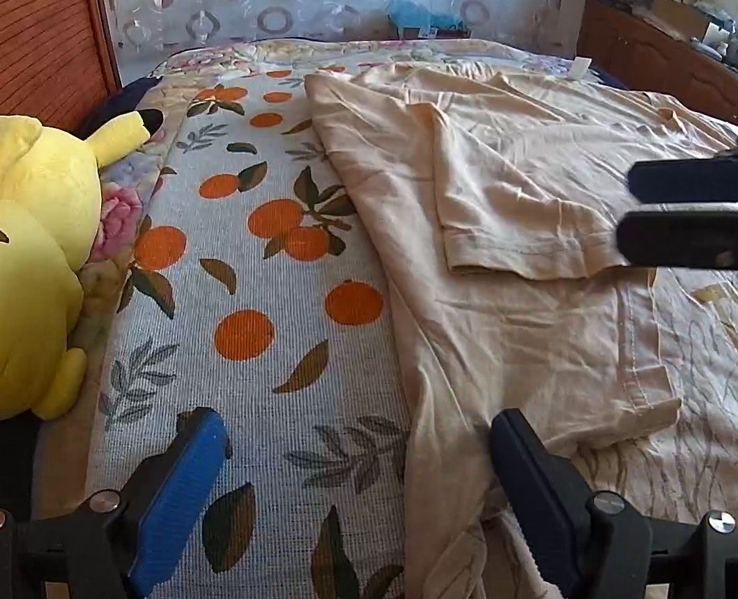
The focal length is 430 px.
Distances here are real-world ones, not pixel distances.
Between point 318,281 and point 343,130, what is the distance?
10.5 centimetres

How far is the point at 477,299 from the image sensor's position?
149mm

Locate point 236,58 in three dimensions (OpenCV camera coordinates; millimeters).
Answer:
(-357, -665, 1009)

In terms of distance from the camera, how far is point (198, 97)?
0.271m

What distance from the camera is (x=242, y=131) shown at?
23.6 centimetres

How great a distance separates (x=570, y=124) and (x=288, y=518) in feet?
0.962

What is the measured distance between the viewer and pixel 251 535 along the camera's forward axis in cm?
10.1

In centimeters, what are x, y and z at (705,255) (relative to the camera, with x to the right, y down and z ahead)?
(10.7, -1.4, 10.6)

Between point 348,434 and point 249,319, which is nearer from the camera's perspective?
point 348,434

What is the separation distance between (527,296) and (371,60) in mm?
1112

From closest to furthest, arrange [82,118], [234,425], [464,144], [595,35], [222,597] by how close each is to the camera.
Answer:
[222,597] → [234,425] → [464,144] → [82,118] → [595,35]

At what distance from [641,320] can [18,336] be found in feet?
1.500

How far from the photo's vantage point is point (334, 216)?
0.611 feet

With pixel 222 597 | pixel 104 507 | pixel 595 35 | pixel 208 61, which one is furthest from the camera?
pixel 595 35

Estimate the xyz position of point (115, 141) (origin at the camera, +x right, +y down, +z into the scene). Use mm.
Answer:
(-350, -222, 495)

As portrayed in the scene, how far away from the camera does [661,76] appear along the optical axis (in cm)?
134.5

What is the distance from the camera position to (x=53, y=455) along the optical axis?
0.327 m

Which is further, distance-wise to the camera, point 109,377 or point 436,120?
point 436,120

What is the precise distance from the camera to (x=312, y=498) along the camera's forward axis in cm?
10.9

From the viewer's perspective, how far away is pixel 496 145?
0.750 ft

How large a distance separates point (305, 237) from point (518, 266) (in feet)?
0.284

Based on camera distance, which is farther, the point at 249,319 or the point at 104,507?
the point at 249,319
